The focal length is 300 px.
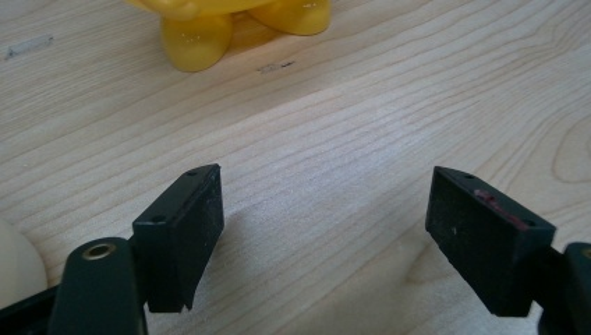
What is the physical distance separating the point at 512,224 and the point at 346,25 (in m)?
0.135

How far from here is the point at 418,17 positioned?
0.552 feet

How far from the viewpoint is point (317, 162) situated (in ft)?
0.396

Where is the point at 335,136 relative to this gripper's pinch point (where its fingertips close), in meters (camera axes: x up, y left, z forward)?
(0.021, -0.007, 0.014)

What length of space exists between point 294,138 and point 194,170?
0.050 meters

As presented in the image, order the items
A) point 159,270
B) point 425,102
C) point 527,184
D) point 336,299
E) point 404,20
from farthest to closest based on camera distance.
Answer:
1. point 404,20
2. point 425,102
3. point 527,184
4. point 336,299
5. point 159,270

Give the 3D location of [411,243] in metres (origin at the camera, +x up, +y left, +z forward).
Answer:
(-0.026, -0.041, 0.105)

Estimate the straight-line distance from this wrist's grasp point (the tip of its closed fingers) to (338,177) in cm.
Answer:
0.9

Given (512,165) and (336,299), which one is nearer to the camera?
(336,299)

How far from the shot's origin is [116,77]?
0.142 meters

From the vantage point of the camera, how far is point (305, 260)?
10.2 cm

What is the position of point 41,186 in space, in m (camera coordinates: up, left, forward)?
(-0.007, 0.097, 0.114)

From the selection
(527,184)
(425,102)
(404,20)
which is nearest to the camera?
(527,184)

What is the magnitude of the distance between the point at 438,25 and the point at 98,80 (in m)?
0.177

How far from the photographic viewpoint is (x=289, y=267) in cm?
10.1

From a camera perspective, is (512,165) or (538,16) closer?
(512,165)

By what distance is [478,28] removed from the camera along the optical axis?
164 millimetres

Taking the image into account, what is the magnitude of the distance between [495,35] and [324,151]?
0.122 metres

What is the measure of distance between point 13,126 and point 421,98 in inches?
7.03

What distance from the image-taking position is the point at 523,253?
0.062 meters

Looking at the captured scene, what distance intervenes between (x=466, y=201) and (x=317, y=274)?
51 millimetres

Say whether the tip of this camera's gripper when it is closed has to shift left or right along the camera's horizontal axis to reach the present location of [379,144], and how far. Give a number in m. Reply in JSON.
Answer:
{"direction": "right", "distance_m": 0.025}

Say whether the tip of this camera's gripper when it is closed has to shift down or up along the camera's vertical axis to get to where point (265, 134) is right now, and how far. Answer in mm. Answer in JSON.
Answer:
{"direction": "up", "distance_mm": 21}

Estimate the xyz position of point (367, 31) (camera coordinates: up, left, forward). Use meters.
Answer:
(0.073, -0.038, 0.162)

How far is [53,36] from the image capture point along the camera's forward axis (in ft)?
0.512

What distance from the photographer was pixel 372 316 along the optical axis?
94mm
